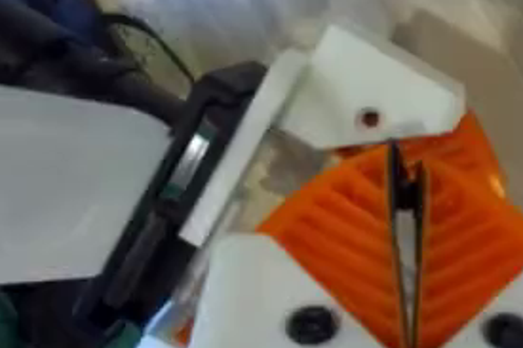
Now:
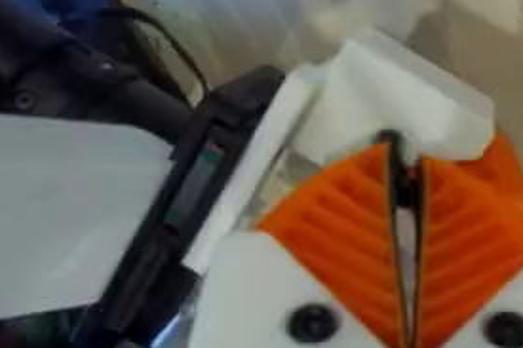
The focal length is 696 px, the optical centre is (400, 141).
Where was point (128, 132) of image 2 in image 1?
[128, 113]
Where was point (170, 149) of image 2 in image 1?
[167, 129]
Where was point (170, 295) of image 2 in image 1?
[169, 268]
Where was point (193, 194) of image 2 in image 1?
[188, 172]
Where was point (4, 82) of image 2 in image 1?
[11, 71]
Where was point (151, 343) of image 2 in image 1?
[149, 322]
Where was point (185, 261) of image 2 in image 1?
[182, 234]
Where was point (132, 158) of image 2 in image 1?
[131, 138]
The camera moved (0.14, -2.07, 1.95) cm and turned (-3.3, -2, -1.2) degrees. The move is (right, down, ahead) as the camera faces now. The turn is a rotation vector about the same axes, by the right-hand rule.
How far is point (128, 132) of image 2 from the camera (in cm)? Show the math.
Match in image 1: (128, 113)
Lens distortion: small
With the camera's turn undone = (128, 113) rotated by (3.3, 2, 1.2) degrees = (156, 68)
Shift in y = 68 − 132 = -64 px
Pixels from centre = 68 − 141 = -73 px
Depth = (focal length × move down − pixels from centre × move ahead) ÷ shift = (696 × (-2.07) − (-73) × 1.95) ÷ (-64) = (-1440.72 − (-142.35)) ÷ (-64) = -1298.37 ÷ (-64) = 20.3 cm
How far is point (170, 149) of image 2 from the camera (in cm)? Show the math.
Match in image 1: (167, 129)
Lens distortion: small
With the camera's turn undone = (167, 129) rotated by (3.3, 2, 1.2) degrees = (194, 85)
Shift in y = 85 − 149 = -64 px
Pixels from centre = 85 − 141 = -56 px
Depth = (focal length × move down − pixels from centre × move ahead) ÷ shift = (696 × (-2.07) − (-56) × 1.95) ÷ (-64) = (-1440.72 − (-109.2)) ÷ (-64) = -1331.52 ÷ (-64) = 20.8 cm
